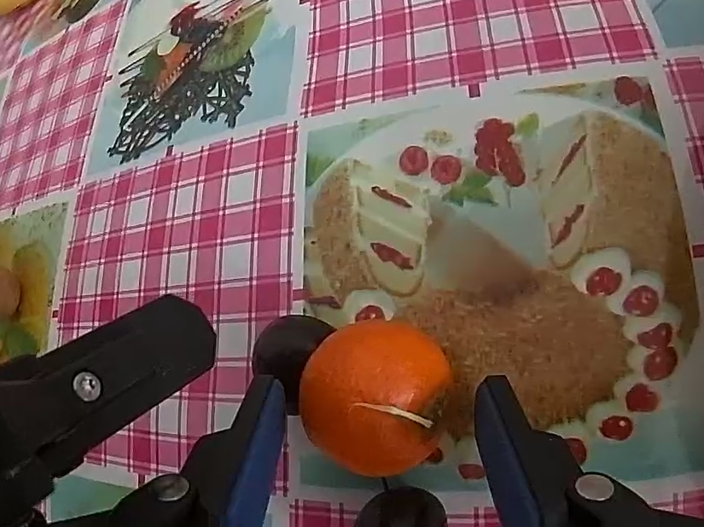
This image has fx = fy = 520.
> Teleop here, how wide is the orange at (375, 375) so I can set the jaws (cm)?
3.2 cm
> Q: distance between the small tan fruit at (0, 286) and the orange at (375, 375) (cm)?
20.2 cm
> Which one is closer to the lens, the orange at (375, 375) or the small tan fruit at (0, 286), in this image?
the orange
